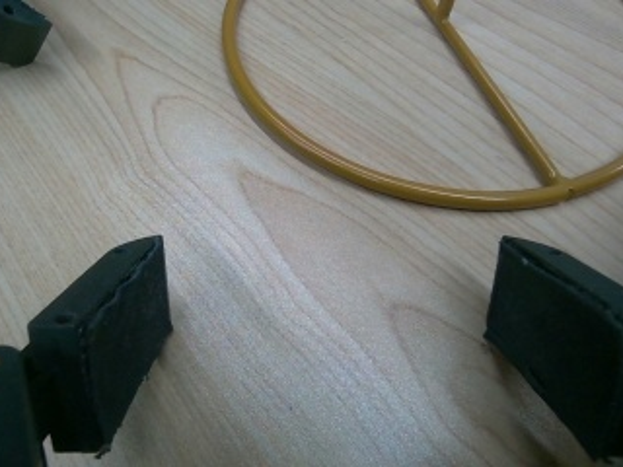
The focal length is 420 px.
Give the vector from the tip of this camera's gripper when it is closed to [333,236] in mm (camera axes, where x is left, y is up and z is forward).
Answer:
(-2, 6, 0)

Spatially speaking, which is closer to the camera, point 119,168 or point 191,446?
point 191,446

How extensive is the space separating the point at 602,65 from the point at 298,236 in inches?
4.92

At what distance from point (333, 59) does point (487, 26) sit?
61 mm

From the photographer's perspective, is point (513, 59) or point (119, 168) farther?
point (513, 59)

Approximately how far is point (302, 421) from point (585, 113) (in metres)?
0.128

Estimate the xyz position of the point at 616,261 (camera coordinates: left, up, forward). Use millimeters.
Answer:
(-78, -7, 112)

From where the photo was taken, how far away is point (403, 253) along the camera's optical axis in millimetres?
111

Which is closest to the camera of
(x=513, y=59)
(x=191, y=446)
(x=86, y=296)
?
(x=86, y=296)

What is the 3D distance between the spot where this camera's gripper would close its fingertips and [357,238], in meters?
0.010

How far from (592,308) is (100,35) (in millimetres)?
170

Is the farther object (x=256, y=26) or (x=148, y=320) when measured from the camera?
(x=256, y=26)

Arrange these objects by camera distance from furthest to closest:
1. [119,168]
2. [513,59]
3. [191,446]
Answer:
[513,59]
[119,168]
[191,446]

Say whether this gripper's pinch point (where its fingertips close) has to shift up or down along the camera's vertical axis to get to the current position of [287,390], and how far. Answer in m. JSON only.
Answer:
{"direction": "down", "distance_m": 0.028}

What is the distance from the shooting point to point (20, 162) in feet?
0.399

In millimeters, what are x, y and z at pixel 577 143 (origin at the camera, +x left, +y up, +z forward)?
(-81, 28, 132)

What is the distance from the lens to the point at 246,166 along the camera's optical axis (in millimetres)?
123

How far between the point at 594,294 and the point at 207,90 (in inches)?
4.74

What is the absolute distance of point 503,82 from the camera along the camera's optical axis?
5.68 inches

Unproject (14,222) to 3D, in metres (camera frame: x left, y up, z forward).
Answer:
(0.081, 0.003, 0.111)

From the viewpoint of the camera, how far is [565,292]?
0.227ft

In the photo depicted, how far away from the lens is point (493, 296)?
0.088 meters

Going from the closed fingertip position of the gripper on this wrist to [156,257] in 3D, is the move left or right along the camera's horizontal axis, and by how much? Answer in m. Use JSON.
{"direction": "left", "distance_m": 0.033}

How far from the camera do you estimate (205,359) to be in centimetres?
9.6

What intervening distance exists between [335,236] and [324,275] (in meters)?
0.012

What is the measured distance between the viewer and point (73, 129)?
5.05 inches

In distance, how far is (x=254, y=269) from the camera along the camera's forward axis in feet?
0.352
